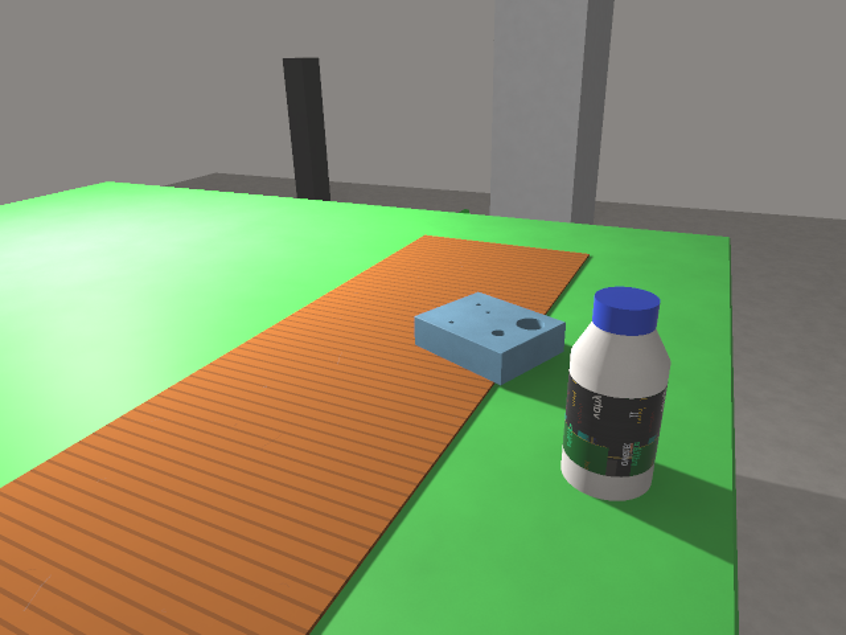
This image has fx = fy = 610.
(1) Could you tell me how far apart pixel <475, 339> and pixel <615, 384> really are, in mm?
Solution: About 151 millimetres.
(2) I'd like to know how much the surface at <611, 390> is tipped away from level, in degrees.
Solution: About 90°.
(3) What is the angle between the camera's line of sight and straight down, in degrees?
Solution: About 66°.
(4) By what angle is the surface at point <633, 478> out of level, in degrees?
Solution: About 89°.
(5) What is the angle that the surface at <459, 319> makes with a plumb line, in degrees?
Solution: About 90°.
